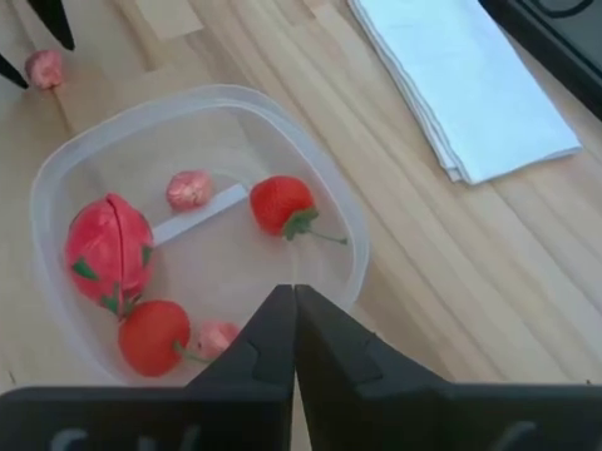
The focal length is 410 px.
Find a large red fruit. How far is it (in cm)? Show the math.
Position in the image: (154, 330)
Opposite edges: (132, 366), (178, 305)
Span in the image = sqrt((178 - 132)^2 + (366 - 305)^2) = 76 px
Real span: about 3.8 cm
Depth = focal length * real span / span in the image = 410 * 3.8 / 76 = 20.5 cm
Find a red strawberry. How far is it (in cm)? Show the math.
Position in the image: (282, 204)
Opposite edges: (273, 234), (313, 204)
Span in the image = sqrt((313 - 273)^2 + (234 - 204)^2) = 50 px
Real span: about 3.0 cm
Depth = focal length * real span / span in the image = 410 * 3.0 / 50 = 24.6 cm
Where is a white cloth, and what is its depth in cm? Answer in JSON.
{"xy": [494, 127], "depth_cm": 31.4}
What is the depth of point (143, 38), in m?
0.337
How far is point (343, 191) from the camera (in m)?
0.242
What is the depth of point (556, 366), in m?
0.252
